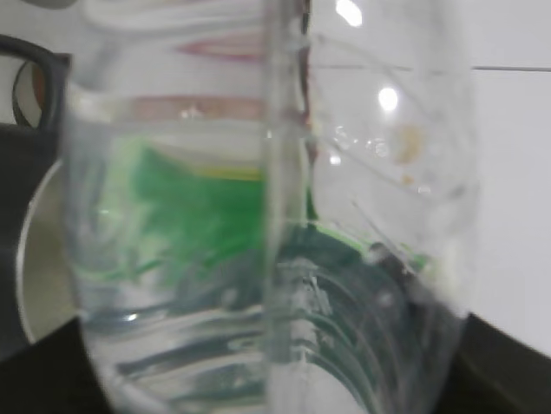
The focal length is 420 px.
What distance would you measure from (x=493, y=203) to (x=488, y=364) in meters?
0.299

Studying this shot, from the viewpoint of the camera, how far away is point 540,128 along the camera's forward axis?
32.6 centimetres

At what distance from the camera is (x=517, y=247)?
329 mm

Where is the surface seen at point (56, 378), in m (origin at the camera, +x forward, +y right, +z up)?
(0.065, -0.032, -0.025)

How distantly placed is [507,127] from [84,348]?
1.130ft

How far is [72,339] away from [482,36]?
359 mm

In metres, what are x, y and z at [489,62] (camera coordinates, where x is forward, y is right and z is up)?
(0.332, 0.168, 0.114)

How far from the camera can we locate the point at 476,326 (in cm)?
8.1

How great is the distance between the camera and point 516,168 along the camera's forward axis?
32.9 cm

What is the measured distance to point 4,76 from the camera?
23.4cm

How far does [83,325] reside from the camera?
0.081 m

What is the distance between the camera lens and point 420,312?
0.086 m

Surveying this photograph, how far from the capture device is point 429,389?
74 millimetres

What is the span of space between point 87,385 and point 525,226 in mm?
343

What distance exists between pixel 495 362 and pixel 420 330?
15 mm

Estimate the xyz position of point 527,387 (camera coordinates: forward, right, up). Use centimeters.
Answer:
(6.0, 3.5, -2.5)

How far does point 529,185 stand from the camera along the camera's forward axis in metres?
0.327

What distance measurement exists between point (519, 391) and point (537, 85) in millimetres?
338
